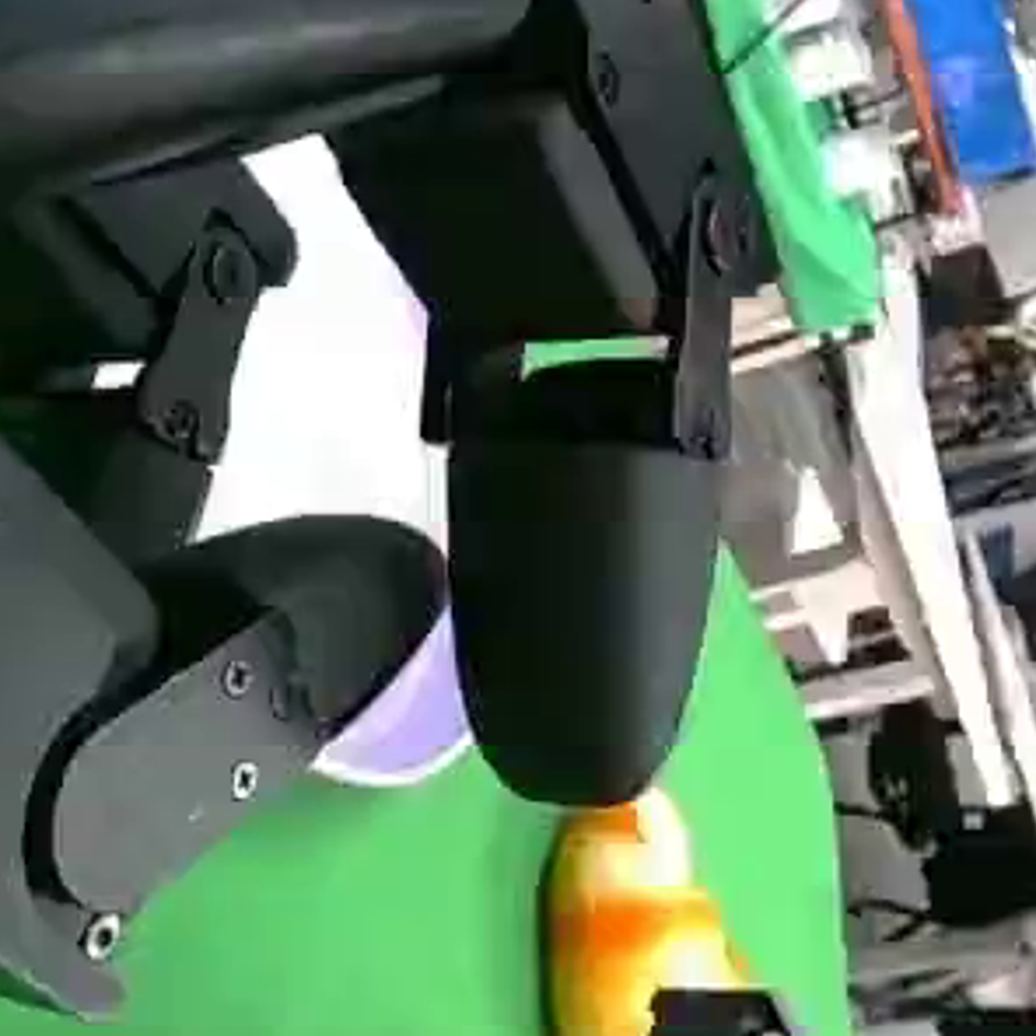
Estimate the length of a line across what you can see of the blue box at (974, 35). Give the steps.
Real size ≈ 7.9 cm
Edges: (918, 52), (1012, 24)
Size in pixels = √((1012 − 918)² + (52 − 24)²) = 98 px
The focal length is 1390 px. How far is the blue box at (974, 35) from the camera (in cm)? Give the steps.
Depth = focal length × real size ÷ size in pixels = 1390 × 7.9 ÷ 98 = 112.1 cm
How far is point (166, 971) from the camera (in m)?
0.245
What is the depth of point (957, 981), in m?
2.808
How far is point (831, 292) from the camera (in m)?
1.158
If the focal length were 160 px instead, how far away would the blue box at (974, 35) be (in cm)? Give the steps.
Depth = focal length × real size ÷ size in pixels = 160 × 7.9 ÷ 98 = 12.9 cm
